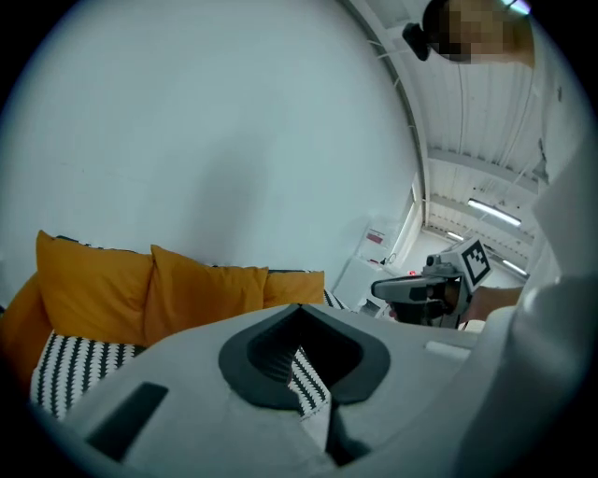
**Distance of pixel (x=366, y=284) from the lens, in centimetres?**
119.9 centimetres.

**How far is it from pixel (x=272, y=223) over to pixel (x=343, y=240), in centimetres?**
71.0 centimetres.

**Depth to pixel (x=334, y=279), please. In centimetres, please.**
137.1 centimetres.

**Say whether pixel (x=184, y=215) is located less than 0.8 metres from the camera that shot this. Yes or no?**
Yes.

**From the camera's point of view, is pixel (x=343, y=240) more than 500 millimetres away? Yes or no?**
Yes.

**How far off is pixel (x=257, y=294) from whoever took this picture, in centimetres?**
54.7 centimetres.

